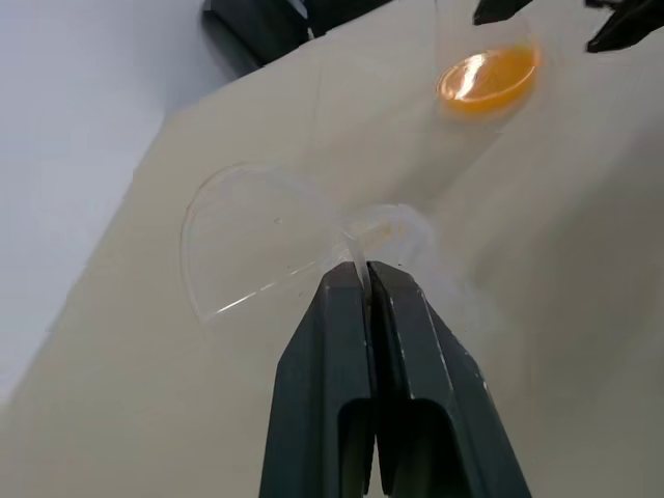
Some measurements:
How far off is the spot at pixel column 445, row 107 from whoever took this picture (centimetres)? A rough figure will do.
The camera is 41 centimeters from the spot at pixel column 445, row 107.

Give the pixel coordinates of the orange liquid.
column 488, row 79

